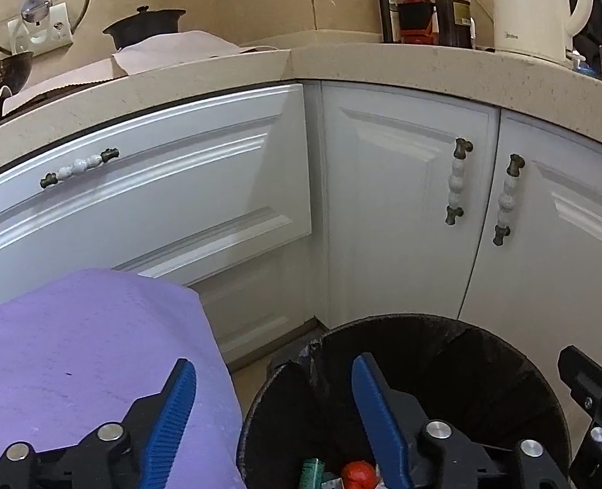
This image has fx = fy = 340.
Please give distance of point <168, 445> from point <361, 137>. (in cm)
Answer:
Approximately 54.1 cm.
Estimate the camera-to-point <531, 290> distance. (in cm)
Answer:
Approximately 36.7 cm.
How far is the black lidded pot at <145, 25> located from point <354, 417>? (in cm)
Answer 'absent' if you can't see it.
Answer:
Approximately 83.3 cm.
